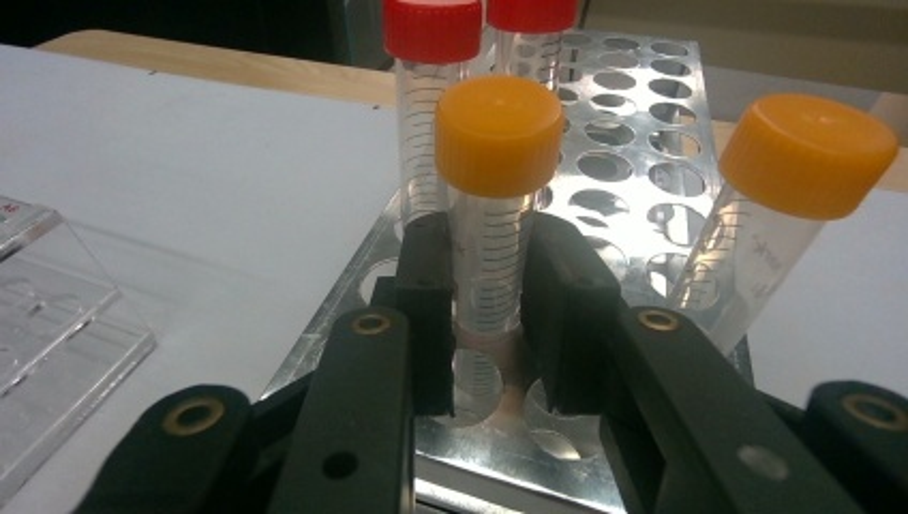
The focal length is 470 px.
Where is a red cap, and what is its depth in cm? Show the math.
Position in the image: (433, 26)
Opposite edges: (384, 32), (480, 32)
Span in the image = 480 - 384 = 96 px
Physical span ≈ 2.0 cm
Depth = focal length · physical span / span in the image = 470 · 2.0 / 96 = 9.8 cm
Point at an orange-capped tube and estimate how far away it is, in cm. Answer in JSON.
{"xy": [500, 118], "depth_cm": 6.4}
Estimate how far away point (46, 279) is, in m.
0.17
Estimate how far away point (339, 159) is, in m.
0.29
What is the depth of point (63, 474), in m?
0.16
